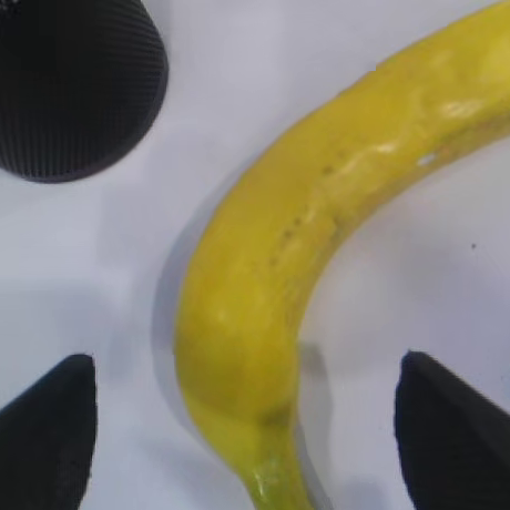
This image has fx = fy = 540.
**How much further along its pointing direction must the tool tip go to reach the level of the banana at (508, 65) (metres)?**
About 0.045m.

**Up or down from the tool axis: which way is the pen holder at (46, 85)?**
Shift up.

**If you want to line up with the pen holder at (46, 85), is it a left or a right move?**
It's left for the pen holder at (46, 85).

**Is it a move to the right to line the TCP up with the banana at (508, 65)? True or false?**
True

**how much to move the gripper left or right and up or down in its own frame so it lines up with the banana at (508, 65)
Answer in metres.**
Shift 0.066m right and 0.066m up.

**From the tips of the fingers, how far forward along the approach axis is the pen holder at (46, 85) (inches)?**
2.0in.

